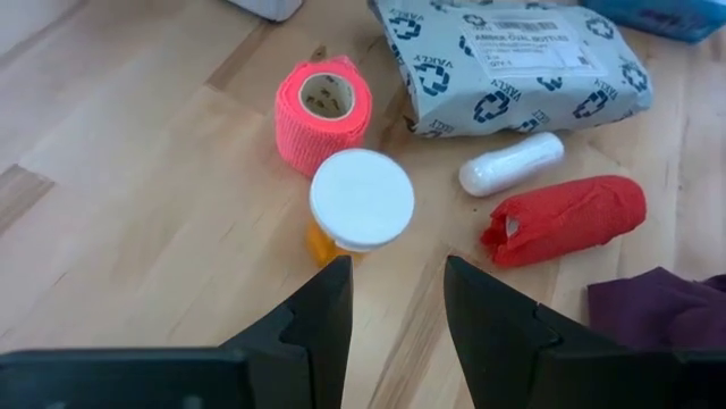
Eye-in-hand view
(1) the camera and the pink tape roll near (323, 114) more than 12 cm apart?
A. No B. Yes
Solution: B
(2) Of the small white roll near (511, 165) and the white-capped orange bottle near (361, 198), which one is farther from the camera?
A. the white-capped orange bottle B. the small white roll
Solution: B
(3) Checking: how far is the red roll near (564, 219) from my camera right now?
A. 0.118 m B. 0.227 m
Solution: B
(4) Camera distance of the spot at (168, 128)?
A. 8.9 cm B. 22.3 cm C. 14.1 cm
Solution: B
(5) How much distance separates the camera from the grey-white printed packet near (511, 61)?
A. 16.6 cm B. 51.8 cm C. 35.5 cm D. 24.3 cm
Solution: D
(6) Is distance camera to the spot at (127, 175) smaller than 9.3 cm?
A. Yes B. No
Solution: B
